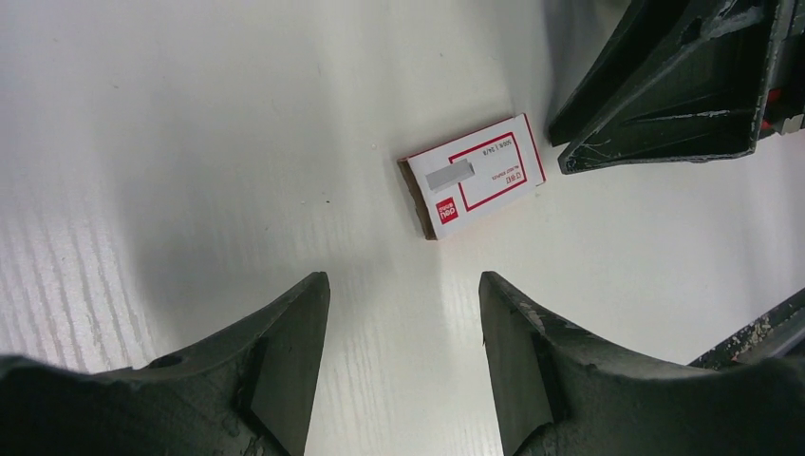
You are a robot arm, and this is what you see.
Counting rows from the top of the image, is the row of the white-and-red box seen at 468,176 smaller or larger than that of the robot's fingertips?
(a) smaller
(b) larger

(a)

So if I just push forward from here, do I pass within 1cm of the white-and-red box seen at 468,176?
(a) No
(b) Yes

(a)

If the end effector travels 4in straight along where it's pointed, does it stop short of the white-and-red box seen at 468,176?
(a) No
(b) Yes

(a)

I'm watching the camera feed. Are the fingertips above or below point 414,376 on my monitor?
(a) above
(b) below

(a)

